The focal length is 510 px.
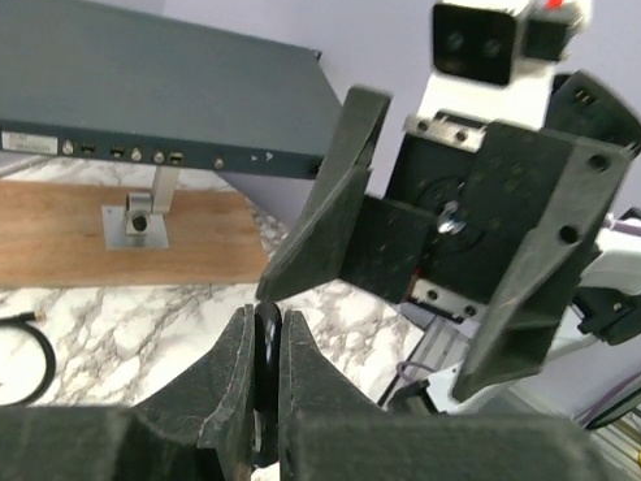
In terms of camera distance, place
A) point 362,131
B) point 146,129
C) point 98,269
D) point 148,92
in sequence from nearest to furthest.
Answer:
1. point 362,131
2. point 146,129
3. point 148,92
4. point 98,269

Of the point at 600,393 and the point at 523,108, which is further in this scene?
the point at 600,393

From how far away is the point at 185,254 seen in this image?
2.750ft

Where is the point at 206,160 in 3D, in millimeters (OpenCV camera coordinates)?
(-132, -92, 582)

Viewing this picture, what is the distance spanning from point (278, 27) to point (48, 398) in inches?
26.43

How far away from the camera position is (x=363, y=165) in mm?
250

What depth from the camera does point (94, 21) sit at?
65.4 centimetres

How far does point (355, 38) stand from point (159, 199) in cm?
40.1

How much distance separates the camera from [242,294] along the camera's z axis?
84.1 centimetres

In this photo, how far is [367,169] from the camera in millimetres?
253

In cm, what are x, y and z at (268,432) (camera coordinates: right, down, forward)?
(-1.3, 4.9, 12.8)

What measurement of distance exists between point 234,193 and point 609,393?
29.43 inches

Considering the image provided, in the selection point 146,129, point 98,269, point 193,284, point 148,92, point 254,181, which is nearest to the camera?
point 146,129

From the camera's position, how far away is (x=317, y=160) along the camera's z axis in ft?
2.093

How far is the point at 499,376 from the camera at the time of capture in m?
0.200

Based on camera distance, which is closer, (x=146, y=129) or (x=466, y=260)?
(x=466, y=260)

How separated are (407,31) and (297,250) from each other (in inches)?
25.91

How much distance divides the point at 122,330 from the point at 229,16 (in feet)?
1.886

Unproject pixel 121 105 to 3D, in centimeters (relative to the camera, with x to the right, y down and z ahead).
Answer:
(-22.0, -14.9, 55.5)

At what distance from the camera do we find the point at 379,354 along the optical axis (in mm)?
858

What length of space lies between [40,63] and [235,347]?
573 millimetres

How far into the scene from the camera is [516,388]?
0.912 meters

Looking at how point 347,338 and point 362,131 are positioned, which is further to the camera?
point 347,338
